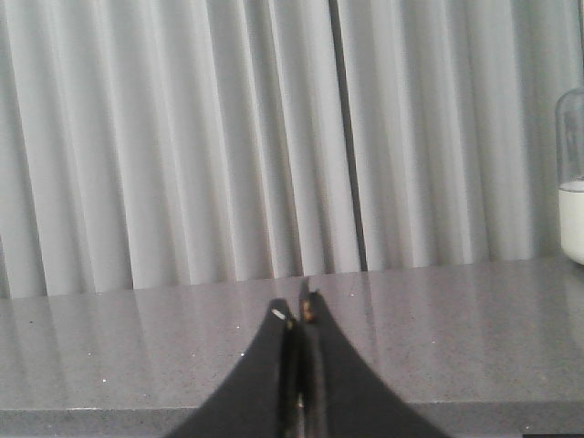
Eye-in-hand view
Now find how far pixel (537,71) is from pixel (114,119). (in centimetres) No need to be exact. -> Straight line: 104 cm.
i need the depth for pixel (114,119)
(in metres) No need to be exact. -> Somewhere near 1.18 m.
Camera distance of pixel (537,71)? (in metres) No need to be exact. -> It's about 1.04 m away.
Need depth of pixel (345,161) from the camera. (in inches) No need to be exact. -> It's 44 in away.
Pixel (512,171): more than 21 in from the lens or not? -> Yes
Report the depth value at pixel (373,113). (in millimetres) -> I'd say 1110 mm.
